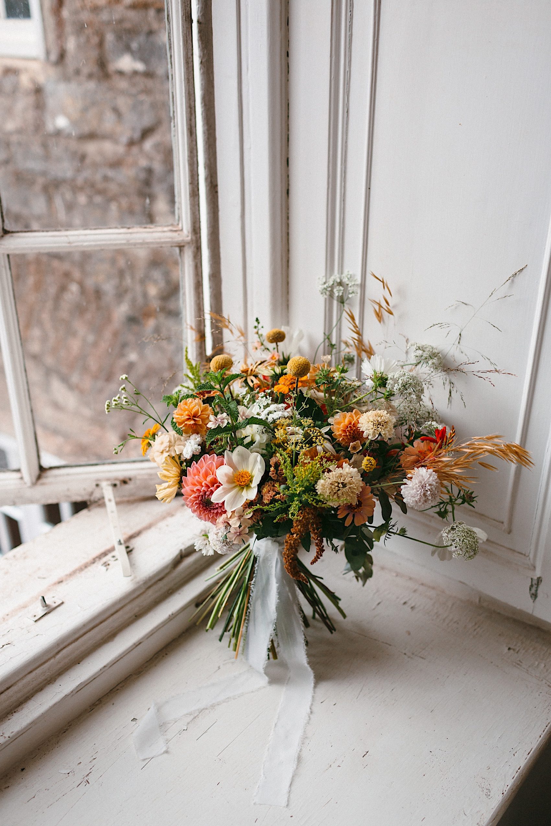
Taking depth into account, the metal window latch @ <116, 528> and the glass pane @ <96, 344> are 25.8 centimeters apart.
Seen from the camera, the metal window latch @ <116, 528> lies at a depth of 104.3 centimeters.
Between the ribbon tail @ <289, 700> and the glass pane @ <96, 344>, the one more in the foreground is the ribbon tail.
The real-world distance between the white gauze ribbon @ <258, 643> and the ribbon tail @ <289, 700> is approximately 7.2 centimeters.
